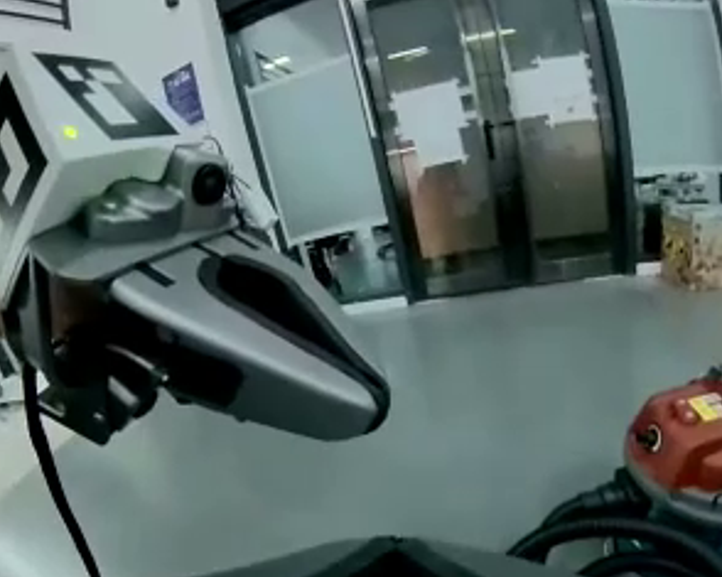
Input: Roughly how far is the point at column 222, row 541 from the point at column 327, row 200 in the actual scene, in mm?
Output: 2455 millimeters
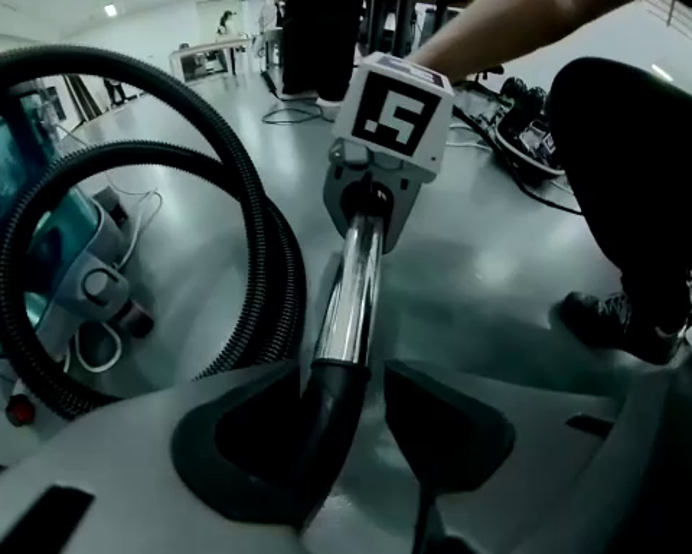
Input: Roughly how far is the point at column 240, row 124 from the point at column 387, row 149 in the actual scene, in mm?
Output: 851 millimeters
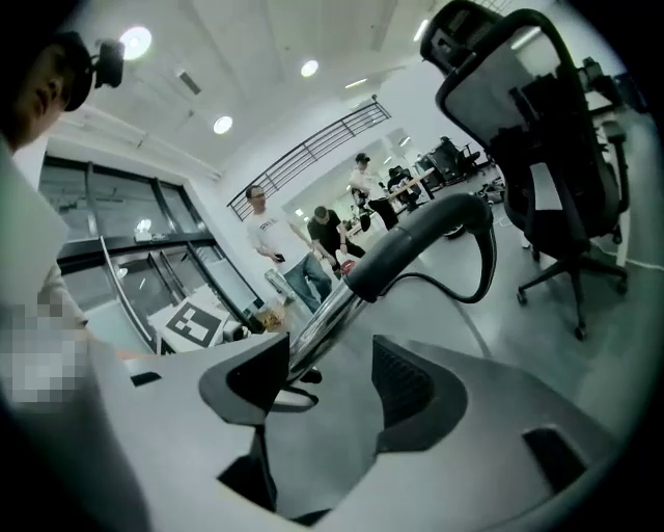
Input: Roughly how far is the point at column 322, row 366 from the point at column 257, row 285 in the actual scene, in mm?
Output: 2991 millimeters
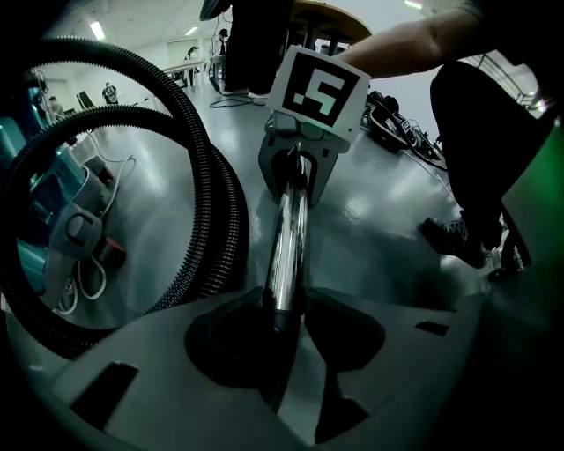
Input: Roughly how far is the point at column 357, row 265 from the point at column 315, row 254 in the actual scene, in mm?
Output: 81 millimeters
